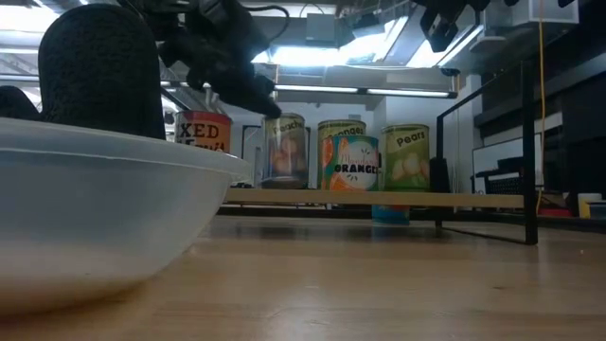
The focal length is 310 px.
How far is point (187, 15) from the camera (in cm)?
46.7
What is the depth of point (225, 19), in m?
0.482
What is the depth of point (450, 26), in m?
0.385
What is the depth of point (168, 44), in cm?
46.9
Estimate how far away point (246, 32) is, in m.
0.429
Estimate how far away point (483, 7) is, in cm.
34.1
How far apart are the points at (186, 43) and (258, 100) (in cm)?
14.3
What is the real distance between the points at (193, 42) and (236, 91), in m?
0.104
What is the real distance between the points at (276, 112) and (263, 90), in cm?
4.3
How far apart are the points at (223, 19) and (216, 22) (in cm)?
1.3
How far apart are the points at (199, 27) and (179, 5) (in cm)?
4.8
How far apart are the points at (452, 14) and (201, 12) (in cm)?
35.5
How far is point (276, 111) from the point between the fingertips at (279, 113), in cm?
0.6
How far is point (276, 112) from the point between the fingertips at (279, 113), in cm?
0.6
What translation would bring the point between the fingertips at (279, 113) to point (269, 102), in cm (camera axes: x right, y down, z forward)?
-1.4, -1.4, -0.6
